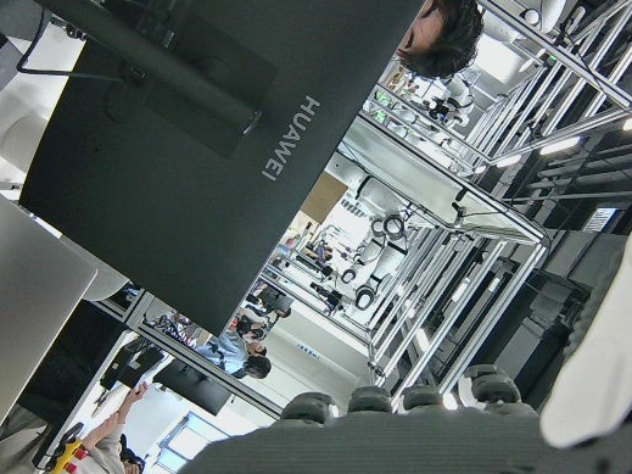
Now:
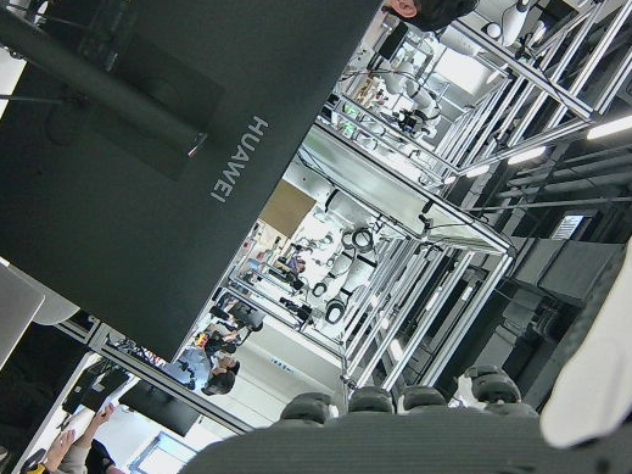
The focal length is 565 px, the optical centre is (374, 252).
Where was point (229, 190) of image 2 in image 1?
[280, 169]
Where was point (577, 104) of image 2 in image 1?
[617, 92]
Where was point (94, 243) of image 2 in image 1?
[148, 218]
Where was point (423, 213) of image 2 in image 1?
[456, 201]
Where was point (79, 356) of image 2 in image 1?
[117, 333]
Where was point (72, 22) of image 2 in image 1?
[131, 0]
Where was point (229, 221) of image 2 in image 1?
[279, 199]
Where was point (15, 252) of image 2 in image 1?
[68, 224]
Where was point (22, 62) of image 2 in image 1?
[79, 42]
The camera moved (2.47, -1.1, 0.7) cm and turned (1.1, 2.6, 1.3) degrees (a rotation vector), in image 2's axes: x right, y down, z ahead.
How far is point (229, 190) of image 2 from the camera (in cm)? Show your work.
Match in image 1: (280, 169)
Lens distortion: small
Without the rotation = (280, 169) rotated by (-1.1, -2.6, -1.3) degrees = (252, 182)
Parallax in x = 252 - 229 = 23 px
Pixels from centre = 252 - 374 = -122 px
Depth = (focal length * move right - pixels from centre * move ahead) / parallax = (565 * 2.47 - (-122) * 0.7) / 23 = (1395.55 - (-85.4)) / 23 = 1480.95 / 23 = 64.4 cm
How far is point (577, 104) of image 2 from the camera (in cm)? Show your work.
Match in image 1: (617, 92)
Lens distortion: small
Without the rotation = (617, 92) rotated by (-1.1, -2.6, -1.3) degrees = (583, 101)
Parallax in x = 583 - 577 = 6 px, too small to triangulate
Depth: about 227.4 cm
